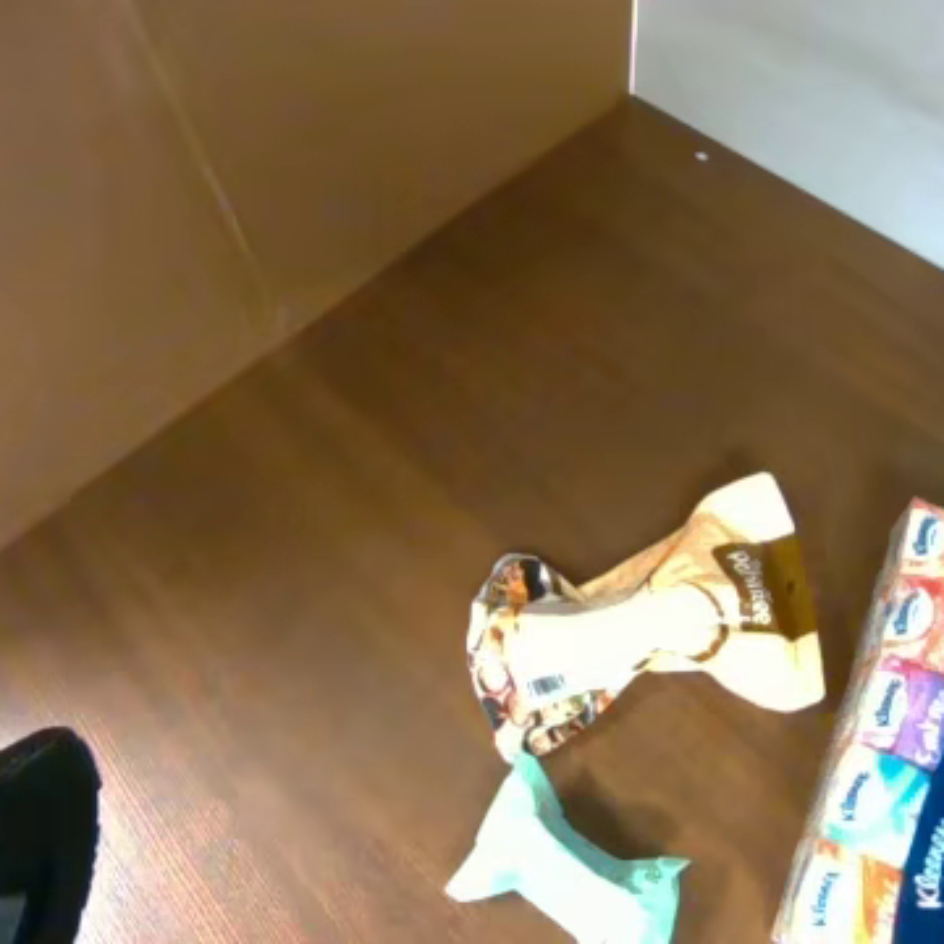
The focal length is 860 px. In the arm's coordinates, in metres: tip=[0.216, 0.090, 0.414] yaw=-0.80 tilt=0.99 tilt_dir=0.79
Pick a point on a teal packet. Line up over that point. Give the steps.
Teal packet: at (607, 895)
Spot straight below the gripper: (587, 936)
Gap right in the picture ≈ 0.010 m
Gap up in the picture ≈ 0.017 m
Picture right, in the arm's axes = (cos(yaw), sin(yaw)) = (cos(-0.80), sin(-0.80)) = (0.697, -0.717)
Picture up, in the arm's axes = (-sin(yaw), cos(yaw)) = (0.717, 0.697)
Move = gap right · picture right + gap up · picture up = 0.010 · (0.697, -0.717) + 0.017 · (0.717, 0.697) = (0.019, 0.005) m
New position = tip + move = (0.216, 0.090) + (0.019, 0.005) = (0.235, 0.095) m
Length of the move = √(0.019² + 0.005²) = 0.01965 m
Already lined up (within 0.02 m)? 0.01965 < 0.02, so yes
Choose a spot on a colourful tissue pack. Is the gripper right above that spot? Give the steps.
Colourful tissue pack: at (885, 840)
Spot straight below the gripper: (587, 936)
Gap right in the picture ≈ 0.151 m
Gap up in the picture ≈ 0.043 m
Picture right, in the arm's axes = (cos(yaw), sin(yaw)) = (cos(-0.80), sin(-0.80)) = (0.697, -0.717)
Picture up, in the arm's axes = (-sin(yaw), cos(yaw)) = (0.717, 0.697)
Move = gap right · picture right + gap up · picture up = 0.151 · (0.697, -0.717) + 0.043 · (0.717, 0.697) = (0.136, -0.078) m
New position = tip + move = (0.216, 0.090) + (0.136, -0.078) = (0.352, 0.012) m
Length of the move = √(0.136² + (-0.078)²) = 0.157 m
Lined up (within 0.02 m)? 0.157 ≥ 0.02, so no
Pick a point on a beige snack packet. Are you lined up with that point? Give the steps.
Beige snack packet: at (698, 607)
Spot straight below the gripper: (587, 936)
Gap right in the picture ≈ 0.067 m
Gap up in the picture ≈ 0.176 m
Picture right, in the arm's axes = (cos(yaw), sin(yaw)) = (cos(-0.80), sin(-0.80)) = (0.697, -0.717)
Picture up, in the arm's axes = (-sin(yaw), cos(yaw)) = (0.717, 0.697)
Move = gap right · picture right + gap up · picture up = 0.067 · (0.697, -0.717) + 0.176 · (0.717, 0.697) = (0.173, 0.075) m
New position = tip + move = (0.216, 0.090) + (0.173, 0.075) = (0.389, 0.165) m
Length of the move = √(0.173² + 0.075²) = 0.189 m
Lined up (within 0.02 m)? 0.189 ≥ 0.02, so no
